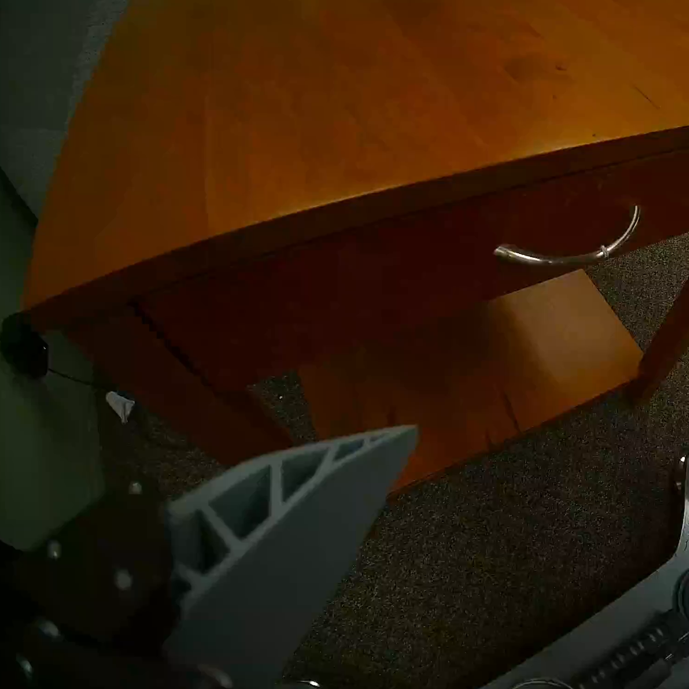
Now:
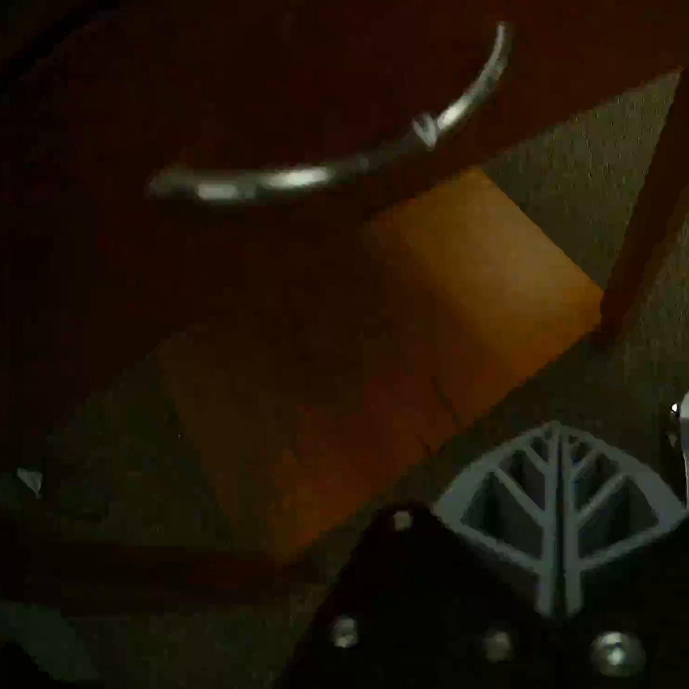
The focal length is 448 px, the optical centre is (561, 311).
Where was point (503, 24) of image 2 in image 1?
[637, 205]
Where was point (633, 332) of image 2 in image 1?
[660, 391]
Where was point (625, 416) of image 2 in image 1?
[642, 456]
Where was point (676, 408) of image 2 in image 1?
[684, 460]
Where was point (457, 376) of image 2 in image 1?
[522, 393]
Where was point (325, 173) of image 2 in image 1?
[568, 262]
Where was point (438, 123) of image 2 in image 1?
[610, 250]
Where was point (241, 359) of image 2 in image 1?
[360, 346]
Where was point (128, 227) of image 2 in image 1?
[481, 262]
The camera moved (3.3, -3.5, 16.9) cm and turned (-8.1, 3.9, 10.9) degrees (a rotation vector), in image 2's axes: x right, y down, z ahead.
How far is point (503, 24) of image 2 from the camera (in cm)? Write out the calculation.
Match in image 1: (637, 205)
Lens distortion: too large to triangulate
Depth ≈ 13.0 cm
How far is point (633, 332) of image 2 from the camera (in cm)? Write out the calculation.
Match in image 1: (660, 391)
Lens distortion: small
Corrected for the turn = (660, 391) rotated by (8.1, -3.9, -10.9) degrees = (635, 310)
Shift in y = 310 - 332 = -22 px
Pixels from centre = 310 - 311 = -1 px
Depth = (focal length * move down - pixels from centre * move ahead) / shift = (448 * (-3.5) - (-1) * 16.9) / (-22) = (-1568 - (-16.9)) / (-22) = -1551.1 / (-22) = 70.5 cm
